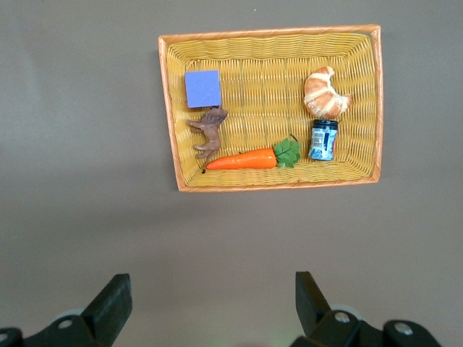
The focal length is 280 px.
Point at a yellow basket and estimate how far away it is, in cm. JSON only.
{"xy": [264, 66], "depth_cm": 55.2}
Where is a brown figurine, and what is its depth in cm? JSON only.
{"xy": [207, 126], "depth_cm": 54.9}
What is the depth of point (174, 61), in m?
0.519
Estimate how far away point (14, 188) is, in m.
0.594
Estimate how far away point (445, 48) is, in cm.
54.9
